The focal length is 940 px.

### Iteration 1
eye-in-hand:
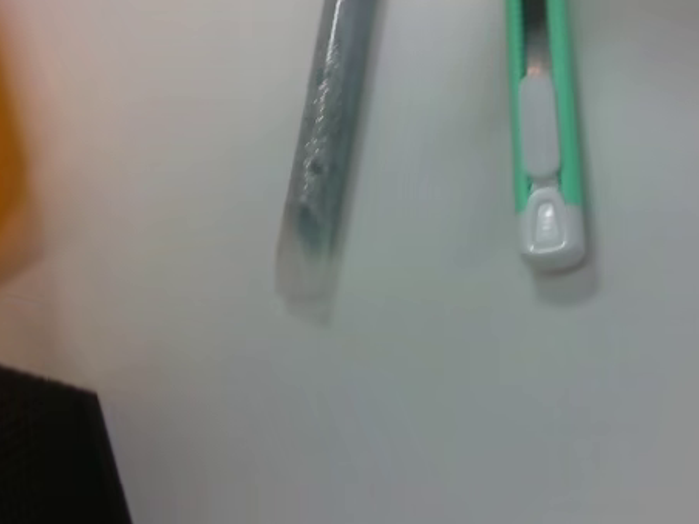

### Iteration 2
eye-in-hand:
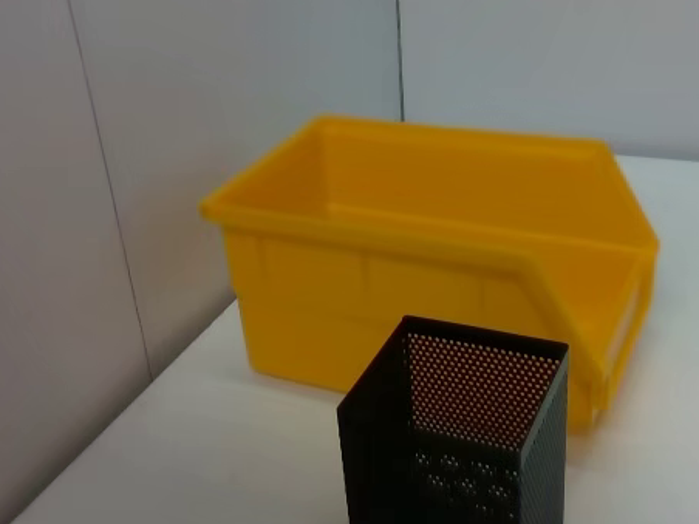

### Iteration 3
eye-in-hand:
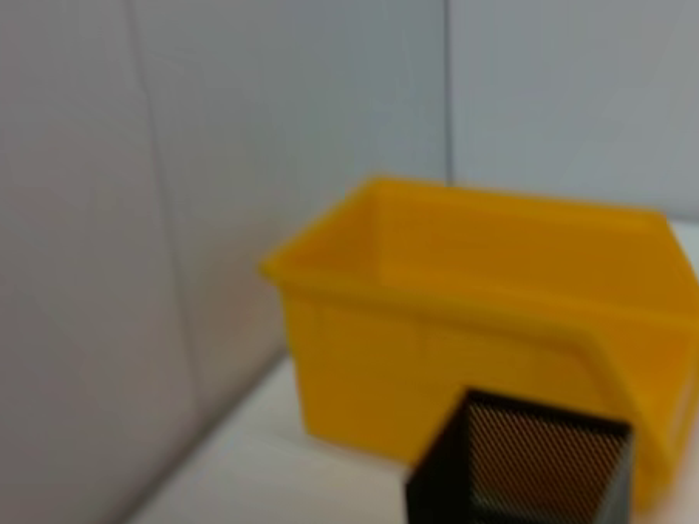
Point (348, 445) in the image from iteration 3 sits 22 in from the camera.
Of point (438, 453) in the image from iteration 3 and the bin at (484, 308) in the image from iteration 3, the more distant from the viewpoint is the bin at (484, 308) in the image from iteration 3.
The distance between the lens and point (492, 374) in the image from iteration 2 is 16 in.
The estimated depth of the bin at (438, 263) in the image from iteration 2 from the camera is 18 in.
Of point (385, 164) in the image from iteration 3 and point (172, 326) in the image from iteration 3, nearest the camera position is point (172, 326) in the image from iteration 3.
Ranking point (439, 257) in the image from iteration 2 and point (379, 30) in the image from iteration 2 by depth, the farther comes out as point (379, 30) in the image from iteration 2.
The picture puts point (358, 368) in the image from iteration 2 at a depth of 21 in.
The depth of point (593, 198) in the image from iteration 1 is 9 in.
